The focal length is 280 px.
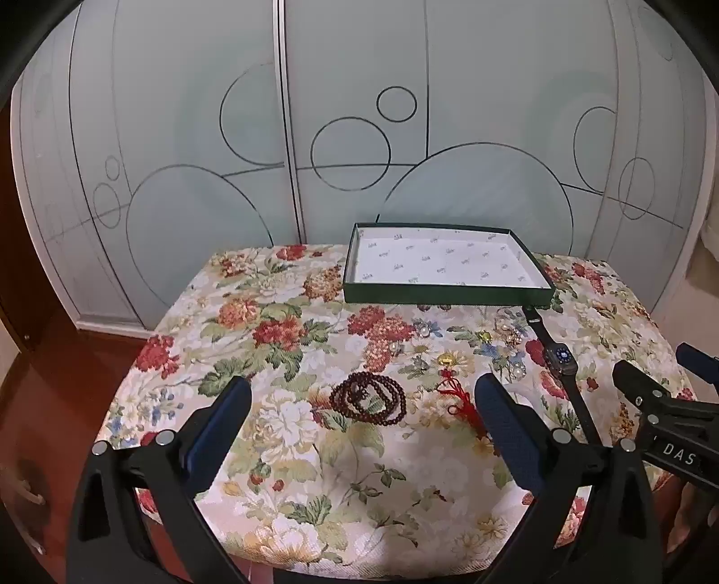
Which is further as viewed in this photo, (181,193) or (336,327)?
(181,193)

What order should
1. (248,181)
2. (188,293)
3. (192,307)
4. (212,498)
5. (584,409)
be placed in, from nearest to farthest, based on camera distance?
(212,498) < (584,409) < (192,307) < (188,293) < (248,181)

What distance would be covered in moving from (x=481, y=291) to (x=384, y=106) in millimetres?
350

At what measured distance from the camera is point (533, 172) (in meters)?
0.43

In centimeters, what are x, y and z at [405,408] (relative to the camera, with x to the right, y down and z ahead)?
(4.2, 10.6, 25.7)

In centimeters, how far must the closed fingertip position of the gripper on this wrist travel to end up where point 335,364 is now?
18.0

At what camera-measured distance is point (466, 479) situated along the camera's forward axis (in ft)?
0.64

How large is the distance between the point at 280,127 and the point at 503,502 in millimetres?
618

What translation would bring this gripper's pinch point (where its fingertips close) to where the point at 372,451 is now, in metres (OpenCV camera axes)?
(0.009, 0.100, 0.093)

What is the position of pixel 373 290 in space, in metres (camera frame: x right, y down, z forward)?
(0.014, -0.015, 0.367)

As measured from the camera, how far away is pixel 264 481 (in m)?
0.20

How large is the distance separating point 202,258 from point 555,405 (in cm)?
75.4

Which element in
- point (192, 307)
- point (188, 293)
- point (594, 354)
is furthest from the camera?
point (188, 293)

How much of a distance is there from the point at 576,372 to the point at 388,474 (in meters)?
0.26

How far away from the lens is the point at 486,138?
0.41 metres

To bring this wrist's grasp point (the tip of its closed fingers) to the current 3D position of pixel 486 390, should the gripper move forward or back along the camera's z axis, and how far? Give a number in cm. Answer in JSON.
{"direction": "back", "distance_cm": 2.9}

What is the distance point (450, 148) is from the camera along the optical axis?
16.92 inches

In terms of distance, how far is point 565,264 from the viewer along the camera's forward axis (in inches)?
18.37

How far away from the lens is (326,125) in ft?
1.36

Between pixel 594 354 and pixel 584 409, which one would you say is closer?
pixel 584 409

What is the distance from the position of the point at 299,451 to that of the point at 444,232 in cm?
45.9

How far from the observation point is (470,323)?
0.35m

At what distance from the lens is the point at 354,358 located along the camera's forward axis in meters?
0.31

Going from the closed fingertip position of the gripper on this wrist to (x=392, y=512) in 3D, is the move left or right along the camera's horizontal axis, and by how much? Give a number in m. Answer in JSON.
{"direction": "right", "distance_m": 0.025}

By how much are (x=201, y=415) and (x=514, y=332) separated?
0.36 metres

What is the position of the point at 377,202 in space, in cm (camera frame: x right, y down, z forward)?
(2.8, -19.2, 51.1)

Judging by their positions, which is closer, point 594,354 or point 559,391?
point 559,391
